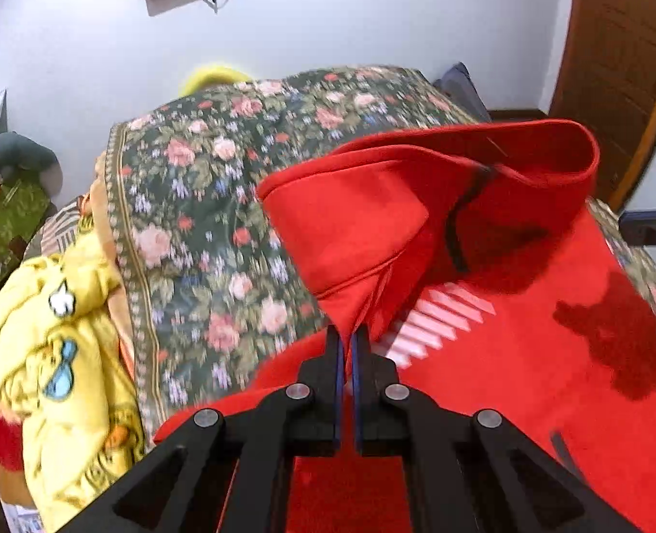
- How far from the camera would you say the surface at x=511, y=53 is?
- approximately 114.0 cm
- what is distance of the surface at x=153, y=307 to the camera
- approximately 34.2 cm
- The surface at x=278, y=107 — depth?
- approximately 47.1 cm
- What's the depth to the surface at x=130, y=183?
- approximately 33.1 cm
